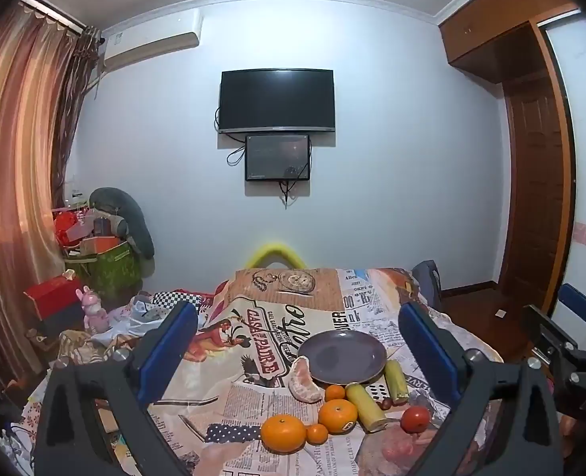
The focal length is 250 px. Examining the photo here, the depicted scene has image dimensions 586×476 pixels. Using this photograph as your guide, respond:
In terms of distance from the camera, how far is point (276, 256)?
161.9cm

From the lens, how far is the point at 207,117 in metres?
1.408

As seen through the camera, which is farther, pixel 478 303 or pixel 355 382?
pixel 478 303

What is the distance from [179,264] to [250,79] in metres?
1.336

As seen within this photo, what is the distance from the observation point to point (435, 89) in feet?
4.654

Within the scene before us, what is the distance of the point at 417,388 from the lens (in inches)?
14.77

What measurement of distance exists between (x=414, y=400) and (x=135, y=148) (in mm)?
1962

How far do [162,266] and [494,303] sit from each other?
277.4cm

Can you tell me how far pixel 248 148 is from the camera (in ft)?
4.609

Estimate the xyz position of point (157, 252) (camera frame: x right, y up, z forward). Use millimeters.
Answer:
(-979, -109, 1572)

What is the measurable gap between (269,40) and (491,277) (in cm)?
285.5

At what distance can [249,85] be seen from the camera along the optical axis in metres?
1.318

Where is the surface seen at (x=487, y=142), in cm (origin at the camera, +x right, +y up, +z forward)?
(171.3, 83.3, 153.1)

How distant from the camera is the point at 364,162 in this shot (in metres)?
1.533

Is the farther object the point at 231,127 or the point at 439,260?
the point at 439,260

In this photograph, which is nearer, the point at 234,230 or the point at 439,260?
the point at 234,230

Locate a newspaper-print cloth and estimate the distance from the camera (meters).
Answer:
(234, 399), 0.366 meters

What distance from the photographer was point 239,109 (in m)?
1.350
